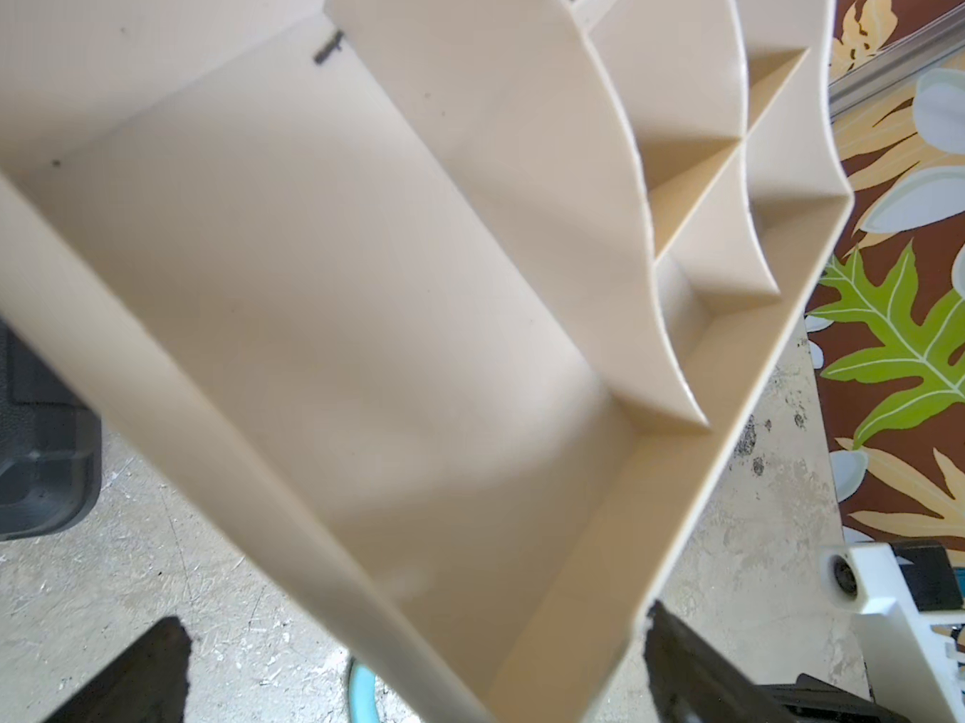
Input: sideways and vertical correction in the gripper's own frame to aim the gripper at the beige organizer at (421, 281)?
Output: Shift 0.1 centimeters left and 5.3 centimeters up.
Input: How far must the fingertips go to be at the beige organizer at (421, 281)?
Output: The beige organizer at (421, 281) is 7.6 centimeters away.
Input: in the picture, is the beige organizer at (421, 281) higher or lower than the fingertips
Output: The beige organizer at (421, 281) is higher in the picture.
